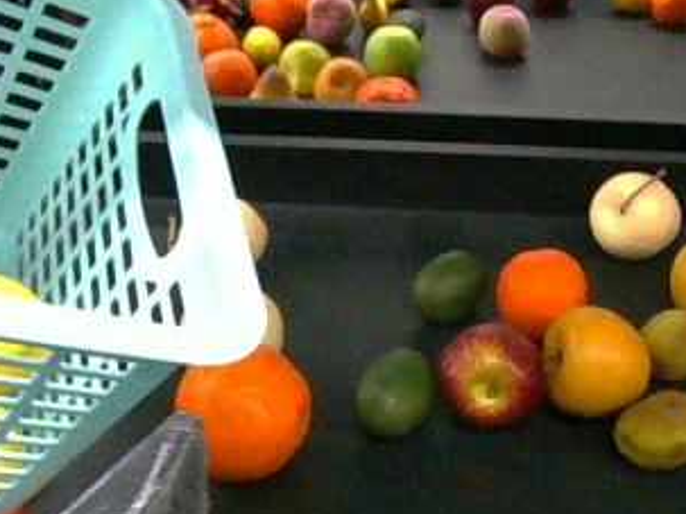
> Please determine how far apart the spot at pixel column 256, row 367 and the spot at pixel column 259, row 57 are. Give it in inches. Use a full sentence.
In the real scene, the spot at pixel column 256, row 367 and the spot at pixel column 259, row 57 are separated by 39.5 inches, point to point.
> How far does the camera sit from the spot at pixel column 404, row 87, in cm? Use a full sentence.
The spot at pixel column 404, row 87 is at a depth of 130.0 centimetres.
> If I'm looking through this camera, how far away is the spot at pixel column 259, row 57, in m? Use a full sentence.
Seen from the camera, the spot at pixel column 259, row 57 lies at a depth of 1.558 metres.
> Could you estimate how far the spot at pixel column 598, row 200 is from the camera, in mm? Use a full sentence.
Along the camera's viewing axis, the spot at pixel column 598, row 200 is 942 millimetres out.
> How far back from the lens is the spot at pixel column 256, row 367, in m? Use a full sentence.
The z-distance from the camera to the spot at pixel column 256, row 367 is 0.651 metres.
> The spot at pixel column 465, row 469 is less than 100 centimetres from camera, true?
yes
